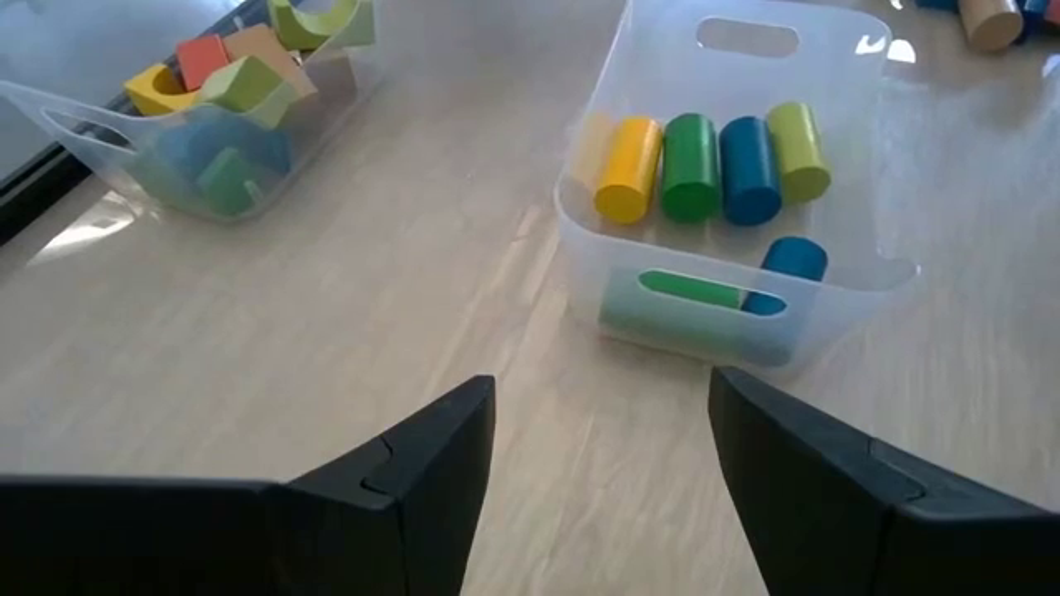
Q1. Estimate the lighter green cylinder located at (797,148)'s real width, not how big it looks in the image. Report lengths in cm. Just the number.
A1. 2.2

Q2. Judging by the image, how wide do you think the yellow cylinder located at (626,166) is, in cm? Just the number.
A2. 2.8

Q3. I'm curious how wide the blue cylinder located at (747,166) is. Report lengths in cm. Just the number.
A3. 2.6

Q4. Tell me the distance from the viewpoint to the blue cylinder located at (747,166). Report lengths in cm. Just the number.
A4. 28.8

